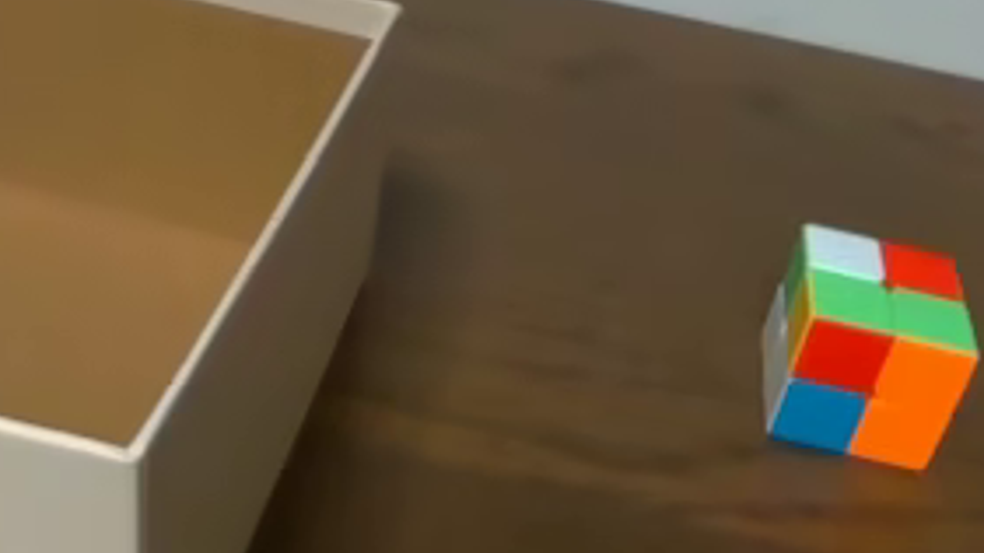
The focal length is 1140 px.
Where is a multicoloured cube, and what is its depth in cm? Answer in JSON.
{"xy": [870, 330], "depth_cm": 32.8}
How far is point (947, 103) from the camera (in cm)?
57.8
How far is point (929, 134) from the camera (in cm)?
54.5
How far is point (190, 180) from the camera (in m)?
0.38
